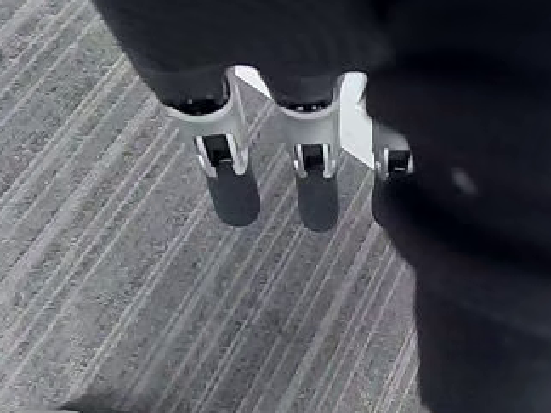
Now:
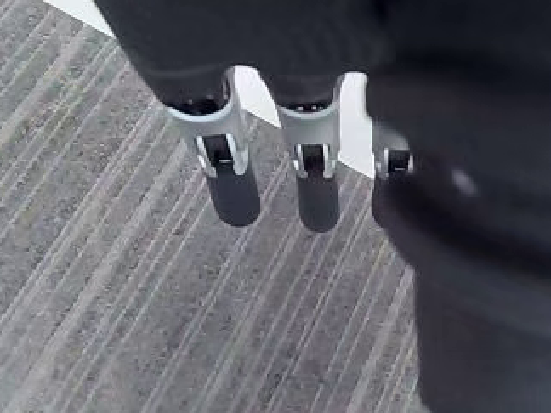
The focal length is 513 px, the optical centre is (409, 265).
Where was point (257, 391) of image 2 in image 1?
[217, 336]
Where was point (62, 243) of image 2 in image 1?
[30, 175]
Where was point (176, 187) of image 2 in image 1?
[148, 132]
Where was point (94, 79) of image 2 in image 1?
[72, 17]
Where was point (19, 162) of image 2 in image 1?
out of view
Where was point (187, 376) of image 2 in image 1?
[150, 315]
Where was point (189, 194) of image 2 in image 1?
[162, 141]
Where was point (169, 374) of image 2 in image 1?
[131, 311]
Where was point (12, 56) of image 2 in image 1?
out of view
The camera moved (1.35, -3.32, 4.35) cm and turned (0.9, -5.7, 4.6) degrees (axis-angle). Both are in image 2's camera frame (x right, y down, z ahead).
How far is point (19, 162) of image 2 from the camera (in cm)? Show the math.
Match in image 1: out of view, so can't triangulate
Depth: about 53.6 cm
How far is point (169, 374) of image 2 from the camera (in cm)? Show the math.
Match in image 1: (131, 311)
Lens distortion: small
Without the rotation = (131, 311) rotated by (-0.9, 5.7, -4.6) degrees = (198, 336)
Shift in y = 336 - 374 = -38 px
Pixels from centre = 336 - 265 = 71 px
Depth = (focal length * move down - pixels from centre * move ahead) / shift = (513 * (-3.32) - 71 * 4.35) / (-38) = (-1703.16 - 308.85) / (-38) = -2012.01 / (-38) = 52.9 cm
